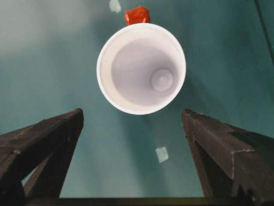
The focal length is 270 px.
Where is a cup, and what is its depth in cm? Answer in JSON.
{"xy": [141, 68], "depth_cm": 28.7}
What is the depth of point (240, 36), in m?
0.302
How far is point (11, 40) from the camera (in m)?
0.331
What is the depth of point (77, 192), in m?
0.335
